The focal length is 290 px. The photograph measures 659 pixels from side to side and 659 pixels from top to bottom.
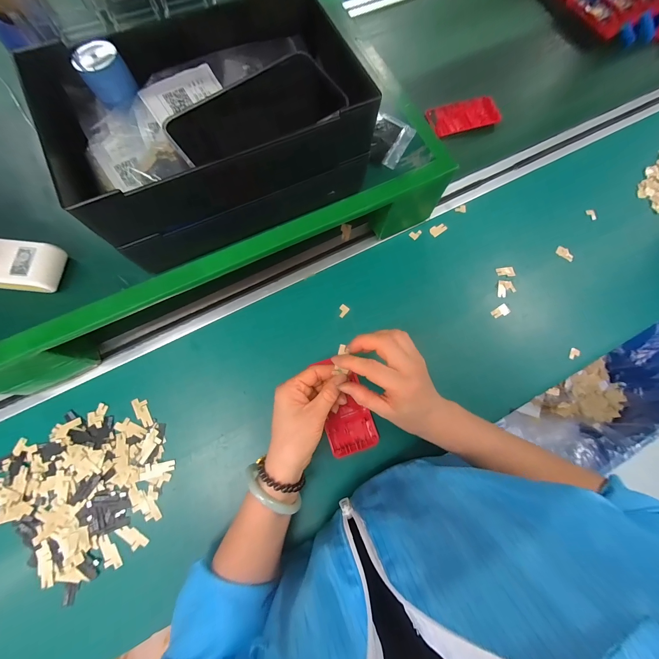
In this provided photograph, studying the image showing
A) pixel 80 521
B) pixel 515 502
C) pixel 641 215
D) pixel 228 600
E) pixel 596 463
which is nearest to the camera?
pixel 515 502

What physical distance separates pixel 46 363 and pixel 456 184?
0.616 metres

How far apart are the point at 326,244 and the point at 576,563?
41.4cm

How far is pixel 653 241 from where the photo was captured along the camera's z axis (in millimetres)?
458

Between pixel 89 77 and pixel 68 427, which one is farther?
pixel 68 427

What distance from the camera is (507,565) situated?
0.659 ft

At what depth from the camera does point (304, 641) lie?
19.9 centimetres

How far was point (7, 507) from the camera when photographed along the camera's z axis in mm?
334

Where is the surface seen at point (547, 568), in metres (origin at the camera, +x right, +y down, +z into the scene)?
(0.145, 0.160, 0.193)

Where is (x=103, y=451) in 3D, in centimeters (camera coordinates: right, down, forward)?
(-27.7, 15.0, 35.4)

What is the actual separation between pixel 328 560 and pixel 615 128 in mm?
801

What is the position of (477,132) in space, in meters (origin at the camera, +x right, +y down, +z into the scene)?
(0.266, -0.354, 0.521)

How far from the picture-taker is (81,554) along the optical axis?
0.332 metres

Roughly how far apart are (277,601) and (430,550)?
152 millimetres

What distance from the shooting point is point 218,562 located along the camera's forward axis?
27.9 centimetres

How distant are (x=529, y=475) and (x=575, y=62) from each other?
32.28 inches

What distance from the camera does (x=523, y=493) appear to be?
229 millimetres

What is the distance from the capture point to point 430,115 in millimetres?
511

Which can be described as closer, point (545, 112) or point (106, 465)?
point (106, 465)

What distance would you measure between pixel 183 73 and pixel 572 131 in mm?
609

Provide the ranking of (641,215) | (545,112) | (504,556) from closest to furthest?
(504,556) → (641,215) → (545,112)

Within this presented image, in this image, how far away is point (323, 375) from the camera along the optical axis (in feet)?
1.002

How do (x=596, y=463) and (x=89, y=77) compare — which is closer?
(x=89, y=77)
